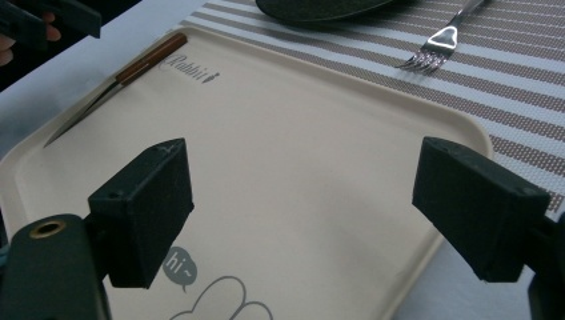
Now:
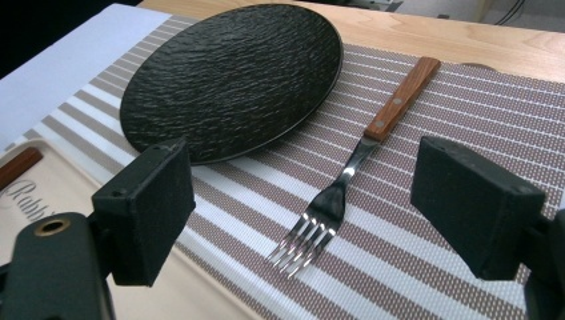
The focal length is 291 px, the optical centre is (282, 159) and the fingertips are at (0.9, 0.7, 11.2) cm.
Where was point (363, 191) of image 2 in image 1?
[470, 35]
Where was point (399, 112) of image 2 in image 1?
out of view
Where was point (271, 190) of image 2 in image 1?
[388, 41]
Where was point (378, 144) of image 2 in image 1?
[481, 7]
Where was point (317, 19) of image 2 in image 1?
out of view
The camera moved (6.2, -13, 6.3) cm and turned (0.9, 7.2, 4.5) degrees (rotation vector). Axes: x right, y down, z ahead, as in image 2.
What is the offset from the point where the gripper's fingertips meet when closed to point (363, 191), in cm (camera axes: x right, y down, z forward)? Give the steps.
Match in image 1: (470, 35)
Lens distortion: small
Corrected for the turn = (470, 35) rotated by (-0.9, -7.2, -4.5) degrees = (412, 36)
Disparity in y = 36 − 191 = -155 px
Pixels from centre = 36 − 159 = -123 px
Depth = (focal length × move down − pixels from centre × move ahead) ÷ disparity = (291 × (-13) − (-123) × 6.3) ÷ (-155) = (-3783 − (-774.9)) ÷ (-155) = -3008.1 ÷ (-155) = 19.4 cm
Right of the camera = (x − centre x) × depth ÷ focal length = (363 − 282) × 19.4 ÷ 291 = 5.4 cm
Down from the camera = (y − centre y) × depth ÷ focal length = (191 − 159) × 19.4 ÷ 291 = 2.1 cm
From the fingertips = (right, down, depth) − fingertips = (5.4, 2.1, 19.4) − (0.9, 0.7, 11.2) = (4.5, 1.4, 8.2) cm
Between the fingers? no
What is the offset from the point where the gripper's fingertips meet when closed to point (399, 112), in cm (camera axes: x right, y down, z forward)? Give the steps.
Match in image 1: out of view, so can't triangulate
Depth by eye ≈ 20.1 cm
Right of the camera = (x − centre x) × depth ÷ focal length = (399 − 282) × 20.1 ÷ 291 = 8.1 cm
Down from the camera = (y − centre y) × depth ÷ focal length = (112 − 159) × 20.1 ÷ 291 = -3.2 cm
From the fingertips = (right, down, depth) − fingertips = (8.1, -3.2, 20.1) − (0.9, 0.7, 11.2) = (7.2, -3.9, 8.9) cm
Between the fingers? no
